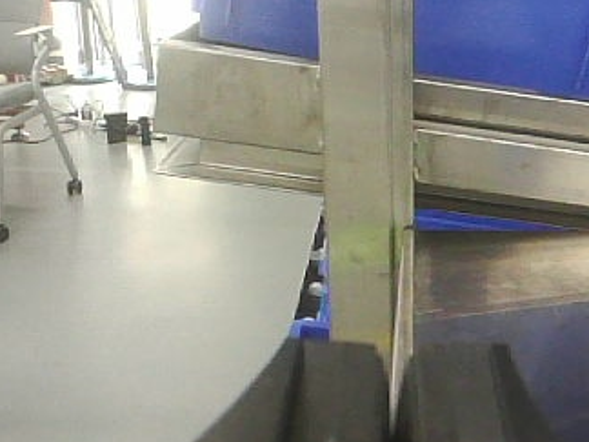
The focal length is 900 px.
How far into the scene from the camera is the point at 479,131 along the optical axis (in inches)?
24.94

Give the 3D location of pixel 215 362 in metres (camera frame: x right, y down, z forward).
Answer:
(-0.154, 0.276, 1.783)

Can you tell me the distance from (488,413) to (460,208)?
1.862 ft

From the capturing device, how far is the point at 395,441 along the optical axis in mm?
100

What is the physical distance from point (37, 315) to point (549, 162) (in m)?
1.59

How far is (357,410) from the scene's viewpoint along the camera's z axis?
102mm

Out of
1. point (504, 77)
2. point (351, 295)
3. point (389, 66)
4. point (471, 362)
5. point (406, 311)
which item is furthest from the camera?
point (504, 77)

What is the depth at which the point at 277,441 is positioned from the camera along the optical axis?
0.09 m

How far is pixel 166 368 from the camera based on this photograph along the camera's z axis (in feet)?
5.79

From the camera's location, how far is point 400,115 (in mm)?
604

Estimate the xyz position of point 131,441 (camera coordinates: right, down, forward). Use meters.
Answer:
(-0.270, 0.367, 1.547)

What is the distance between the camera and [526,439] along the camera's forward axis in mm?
92

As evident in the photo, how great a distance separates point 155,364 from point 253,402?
1721 mm

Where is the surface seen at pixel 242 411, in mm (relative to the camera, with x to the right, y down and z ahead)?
(-6, 21, 101)

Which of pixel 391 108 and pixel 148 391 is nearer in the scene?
pixel 391 108

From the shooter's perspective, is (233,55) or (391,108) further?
(233,55)

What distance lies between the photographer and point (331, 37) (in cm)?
59.1

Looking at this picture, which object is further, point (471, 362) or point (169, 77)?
point (169, 77)

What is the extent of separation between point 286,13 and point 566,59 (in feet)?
0.74

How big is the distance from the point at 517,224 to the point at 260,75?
21.8cm

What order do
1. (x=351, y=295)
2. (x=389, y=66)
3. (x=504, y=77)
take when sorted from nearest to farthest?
(x=389, y=66) < (x=351, y=295) < (x=504, y=77)

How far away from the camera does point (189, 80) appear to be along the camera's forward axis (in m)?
0.66

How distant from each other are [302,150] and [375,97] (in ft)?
0.28
